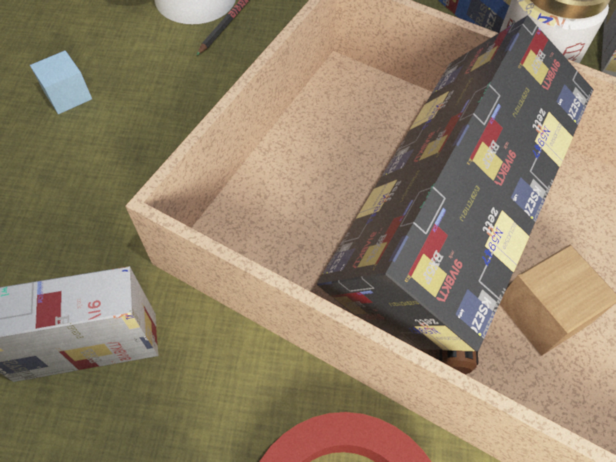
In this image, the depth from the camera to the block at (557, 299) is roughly 0.346 m.
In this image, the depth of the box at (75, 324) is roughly 0.308 m.
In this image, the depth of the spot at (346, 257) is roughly 0.336 m.
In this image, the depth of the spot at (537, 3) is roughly 0.412 m.
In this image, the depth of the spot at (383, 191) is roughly 0.360 m.
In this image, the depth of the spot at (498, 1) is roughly 0.493 m.
